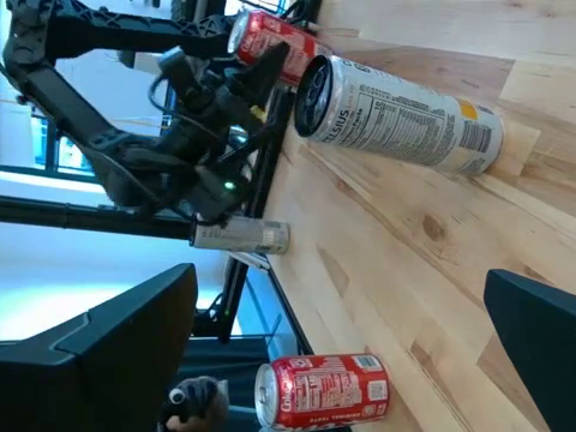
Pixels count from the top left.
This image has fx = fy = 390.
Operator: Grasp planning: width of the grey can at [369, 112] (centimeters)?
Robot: 5.3 centimeters
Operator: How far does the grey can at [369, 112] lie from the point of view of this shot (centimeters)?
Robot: 25.0 centimeters
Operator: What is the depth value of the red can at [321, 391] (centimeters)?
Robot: 34.8 centimeters
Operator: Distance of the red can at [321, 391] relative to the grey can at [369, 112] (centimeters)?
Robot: 24.7 centimeters
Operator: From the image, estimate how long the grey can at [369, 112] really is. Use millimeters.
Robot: 162 millimeters
